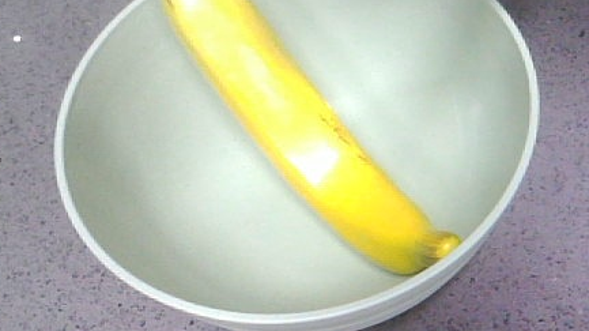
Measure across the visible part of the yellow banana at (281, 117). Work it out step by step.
Actual span: about 3.8 cm
Edges: (254, 142), (315, 89)
Span in the image = sqrt((315 - 254)^2 + (142 - 89)^2) = 81 px
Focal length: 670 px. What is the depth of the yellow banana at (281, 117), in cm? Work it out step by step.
Distance = focal length * actual span / span in the image = 670 * 3.8 / 81 = 31.4 cm
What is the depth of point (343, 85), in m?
0.363
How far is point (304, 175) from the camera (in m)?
0.302
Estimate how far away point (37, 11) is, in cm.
42.7
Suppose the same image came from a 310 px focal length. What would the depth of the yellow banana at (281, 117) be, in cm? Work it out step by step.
Distance = focal length * actual span / span in the image = 310 * 3.8 / 81 = 14.5 cm
